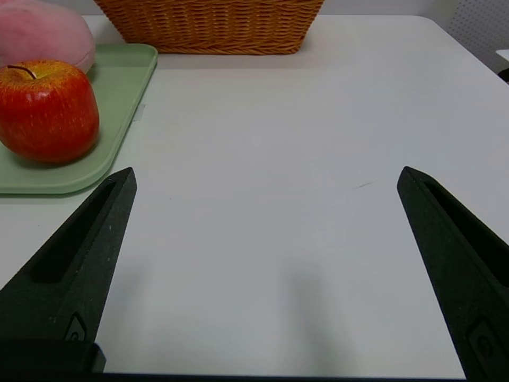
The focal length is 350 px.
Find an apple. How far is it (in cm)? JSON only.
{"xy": [36, 94], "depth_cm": 23.2}
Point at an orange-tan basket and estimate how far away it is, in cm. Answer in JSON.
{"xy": [205, 27], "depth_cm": 41.7}
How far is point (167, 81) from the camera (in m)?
0.393
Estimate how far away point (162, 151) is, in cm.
29.1
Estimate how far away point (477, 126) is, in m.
0.329
